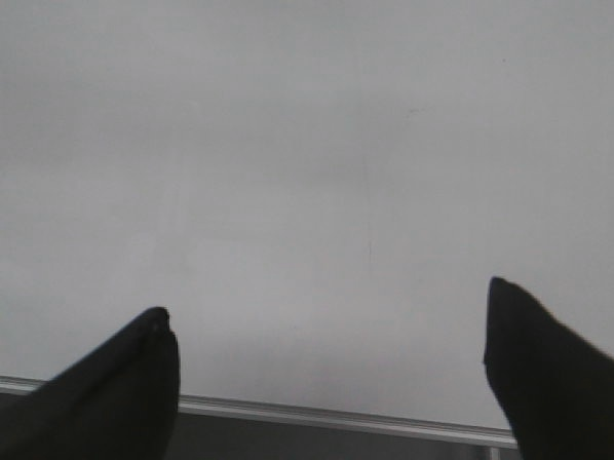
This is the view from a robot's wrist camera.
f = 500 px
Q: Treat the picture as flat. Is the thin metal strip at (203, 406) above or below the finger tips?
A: below
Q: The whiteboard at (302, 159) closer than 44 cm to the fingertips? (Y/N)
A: Y
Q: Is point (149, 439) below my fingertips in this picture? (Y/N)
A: Y
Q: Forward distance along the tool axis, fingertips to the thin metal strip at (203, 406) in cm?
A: 22.5 cm
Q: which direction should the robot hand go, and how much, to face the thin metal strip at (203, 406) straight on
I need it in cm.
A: left: 10.2 cm / down: 22.4 cm
